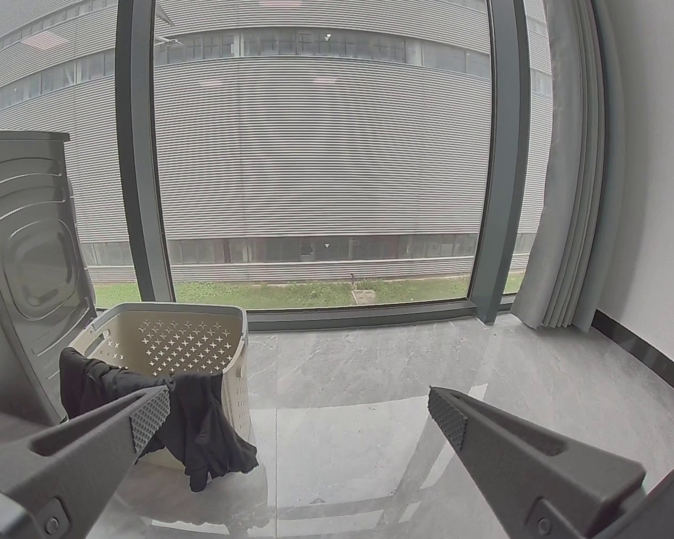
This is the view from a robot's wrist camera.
Prompt: If I'm looking through this camera, how far away is the surface at x=107, y=216?
Response: Approx. 0.894 m.

Prompt: If I'm looking through this camera, how far away is the surface at x=113, y=207?
Response: Approx. 0.886 m.

Prompt: If I'm looking through this camera, how far away is the surface at x=161, y=241?
Response: Approx. 0.981 m.

Prompt: If I'm looking through this camera, how far away is the surface at x=524, y=410?
Response: Approx. 0.785 m.

